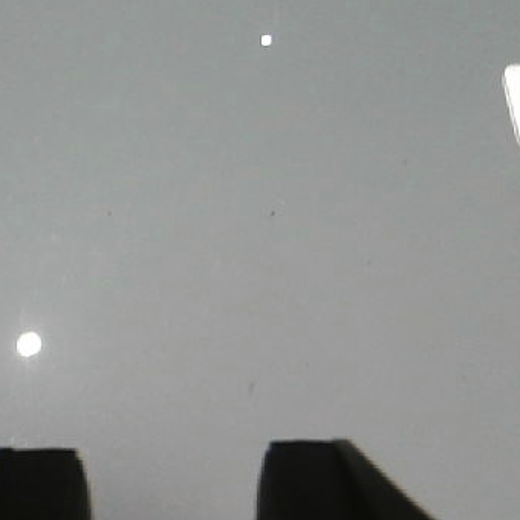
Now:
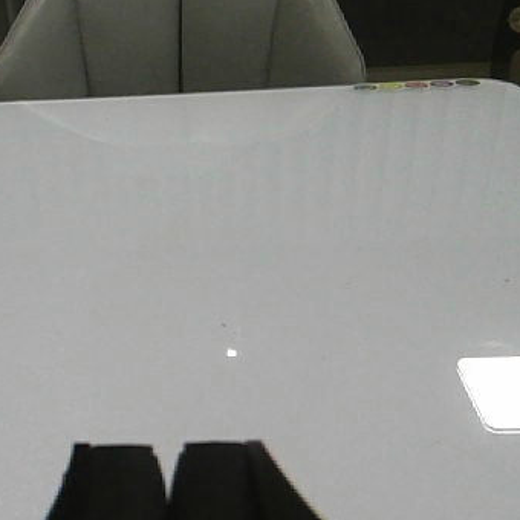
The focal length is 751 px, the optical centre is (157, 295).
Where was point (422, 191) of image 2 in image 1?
[508, 20]
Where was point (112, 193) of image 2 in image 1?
[160, 2]
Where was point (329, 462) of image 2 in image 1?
[364, 391]
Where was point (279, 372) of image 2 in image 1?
[326, 279]
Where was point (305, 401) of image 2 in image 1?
[348, 317]
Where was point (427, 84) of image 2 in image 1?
out of view
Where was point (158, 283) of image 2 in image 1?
[209, 148]
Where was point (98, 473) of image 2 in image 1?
on the gripper
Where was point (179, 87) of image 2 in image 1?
out of view
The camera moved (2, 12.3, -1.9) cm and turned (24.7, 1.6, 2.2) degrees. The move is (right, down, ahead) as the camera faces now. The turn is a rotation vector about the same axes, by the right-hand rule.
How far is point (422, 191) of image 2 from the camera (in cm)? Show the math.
Same point in image 1: (508, 20)
Lens distortion: small
Corrected for the turn = (508, 20) rotated by (-24.7, -1.6, -2.2) degrees = (458, 345)
Shift in y = 345 - 191 = 154 px
Pixels from centre = 345 - 295 = 50 px
Depth = (focal length * move down - pixels from centre * move ahead) / shift = (751 * 12.3 - 50 * (-1.9)) / 154 = (9237.3 - (-95)) / 154 = 9332.3 / 154 = 60.6 cm
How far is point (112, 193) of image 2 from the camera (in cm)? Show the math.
Same point in image 1: (160, 2)
Lens distortion: small
Corrected for the turn = (160, 2) rotated by (-24.7, -1.6, -2.2) degrees = (135, 340)
Shift in y = 340 - 193 = 147 px
Pixels from centre = 340 - 295 = 45 px
Depth = (focal length * move down - pixels from centre * move ahead) / shift = (751 * 12.3 - 45 * (-1.9)) / 147 = (9237.3 - (-85.5)) / 147 = 9322.8 / 147 = 63.4 cm
